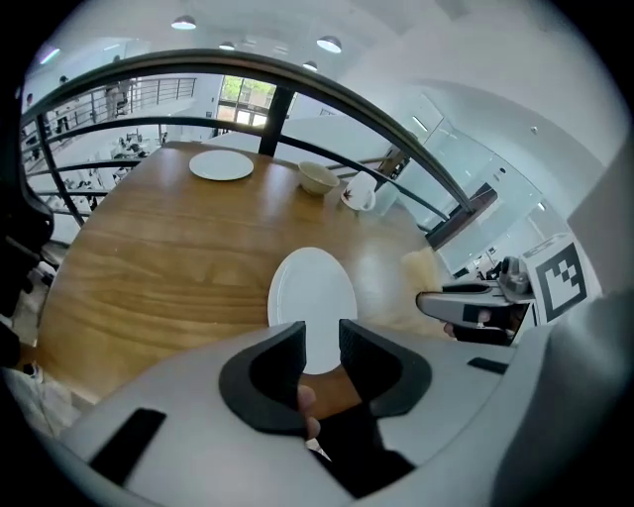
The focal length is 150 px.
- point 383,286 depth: 29.3 cm.
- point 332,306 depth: 21.5 cm.
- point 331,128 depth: 147.4 cm.
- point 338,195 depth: 44.0 cm.
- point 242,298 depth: 17.1 cm.
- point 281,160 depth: 42.7 cm.
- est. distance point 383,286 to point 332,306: 13.8 cm.
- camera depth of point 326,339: 18.2 cm.
